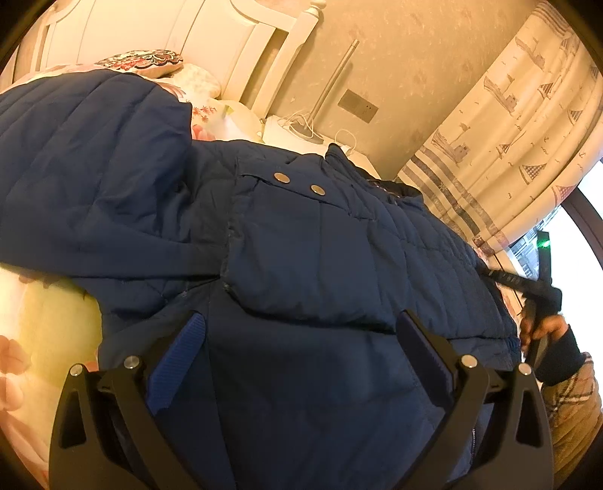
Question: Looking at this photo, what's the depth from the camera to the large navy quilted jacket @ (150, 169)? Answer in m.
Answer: Approx. 0.095 metres.

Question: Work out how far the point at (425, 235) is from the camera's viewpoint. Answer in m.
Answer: Approx. 0.249 metres.

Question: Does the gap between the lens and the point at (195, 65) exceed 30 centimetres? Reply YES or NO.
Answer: YES.

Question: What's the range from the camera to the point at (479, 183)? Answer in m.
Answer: Approx. 0.631 metres.

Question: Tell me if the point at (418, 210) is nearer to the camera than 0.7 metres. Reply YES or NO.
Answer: YES.

